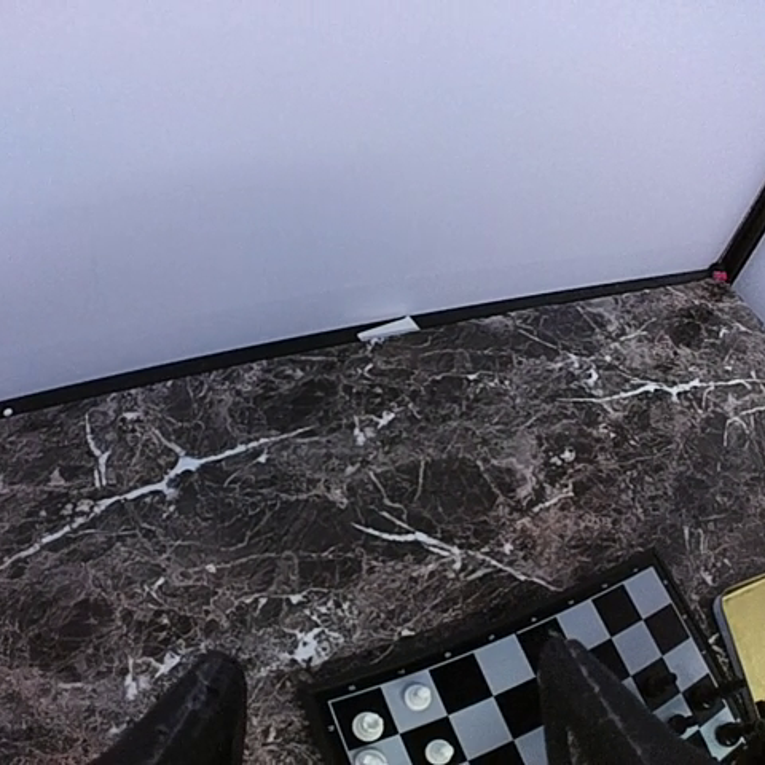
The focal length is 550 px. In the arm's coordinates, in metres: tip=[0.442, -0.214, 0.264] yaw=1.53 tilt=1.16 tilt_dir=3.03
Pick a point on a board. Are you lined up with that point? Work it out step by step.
Board: at (627, 614)
Where the gripper would land if it went straight down: (323, 751)
Offset right in the picture ≈ 0.209 m
Offset up in the picture ≈ 0.086 m
Picture right, in the arm's axes = (cos(yaw), sin(yaw)) = (cos(1.53), sin(1.53)) = (0.041, 0.999)
Picture up, in the arm's axes = (-sin(yaw), cos(yaw)) = (-0.999, 0.041)
Move = offset right × picture right + offset up × picture up = 0.209 × (0.041, 0.999) + 0.086 × (-0.999, 0.041) = (-0.077, 0.212) m
New position = tip + move = (0.442, -0.214) + (-0.077, 0.212) = (0.365, -0.002) m
Length of the move = √((-0.077)² + 0.212²) = 0.226 m
Lined up (within 0.02 m)? 0.226 ≥ 0.02, so no
